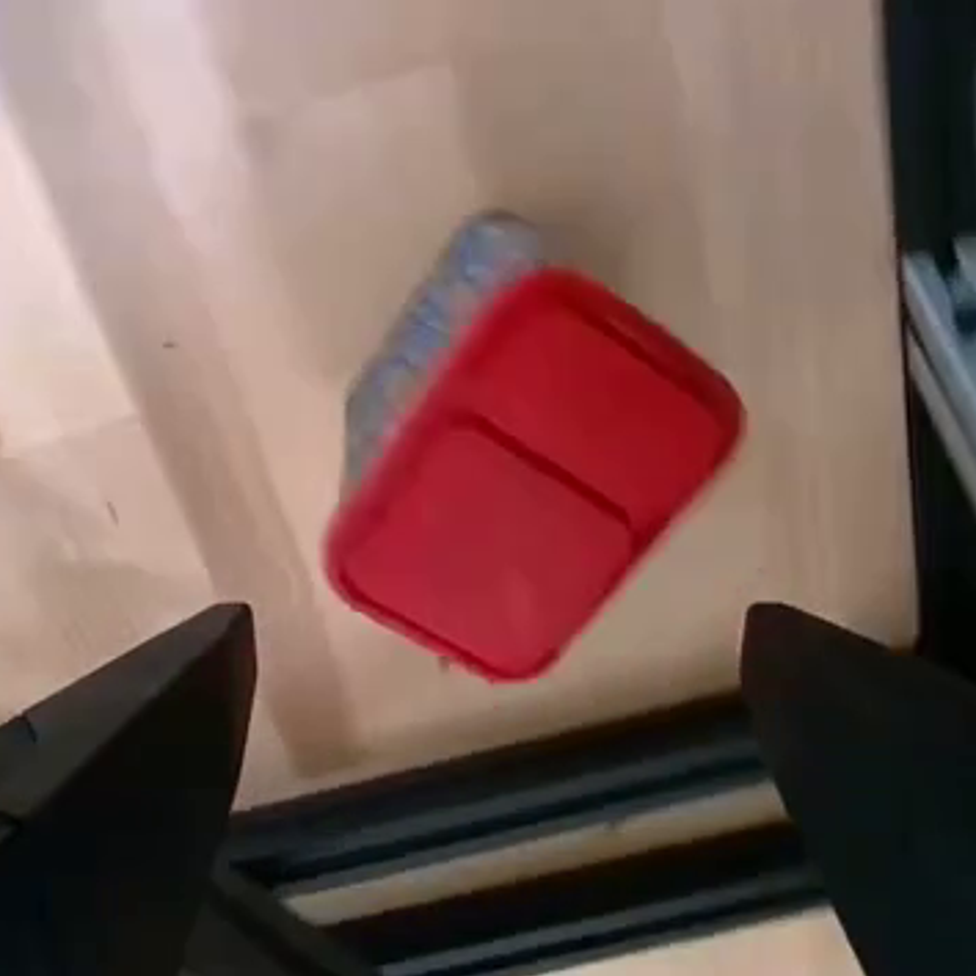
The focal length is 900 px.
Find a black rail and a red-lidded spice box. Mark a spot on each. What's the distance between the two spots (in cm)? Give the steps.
Black rail: pixel (941, 561), depth ≈ 24.0 cm
Red-lidded spice box: pixel (530, 478), depth ≈ 14.1 cm
Gap across the image ≈ 12.6 cm
Depth gap = 24.0 − 14.1 = 9.9 cm
Total distance = √(gap across the image² + depth gap²) = √(12.6² + 9.9²) = 16.0 cm
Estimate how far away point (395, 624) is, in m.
0.152
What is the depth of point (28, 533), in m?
0.233
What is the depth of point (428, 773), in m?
0.265
